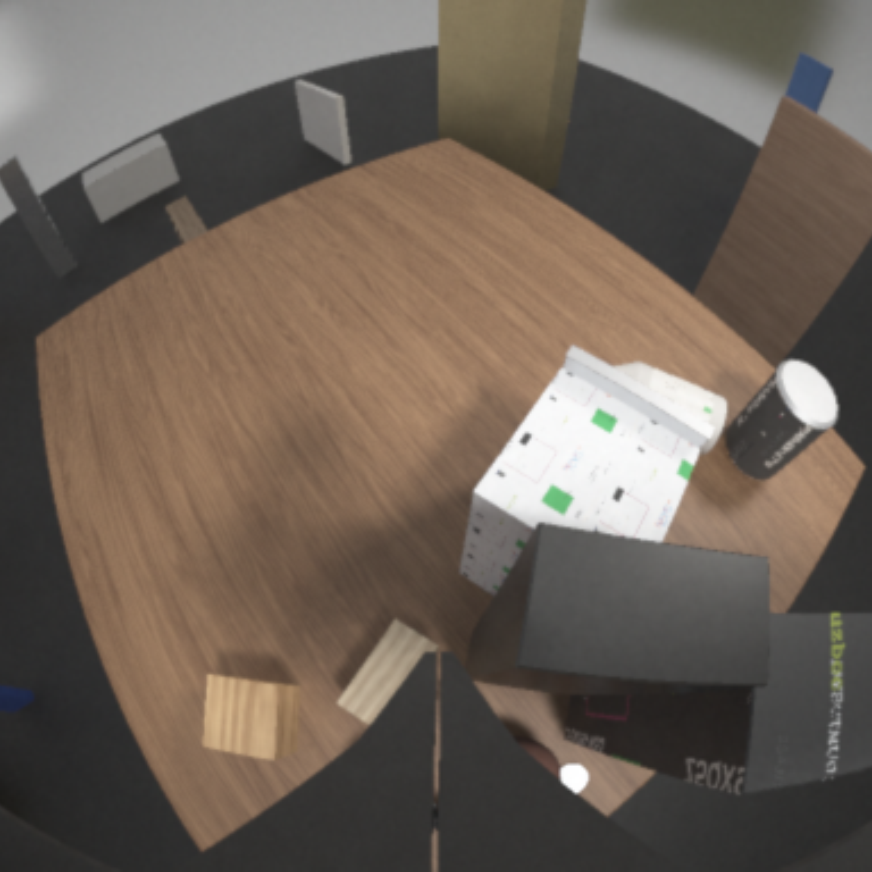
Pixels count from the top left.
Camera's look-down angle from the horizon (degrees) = 60°
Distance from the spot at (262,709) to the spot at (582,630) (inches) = 10.0 inches
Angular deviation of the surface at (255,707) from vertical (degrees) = 90°
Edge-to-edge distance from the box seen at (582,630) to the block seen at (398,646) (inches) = 0.9 inches
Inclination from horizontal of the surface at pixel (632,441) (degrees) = 0°
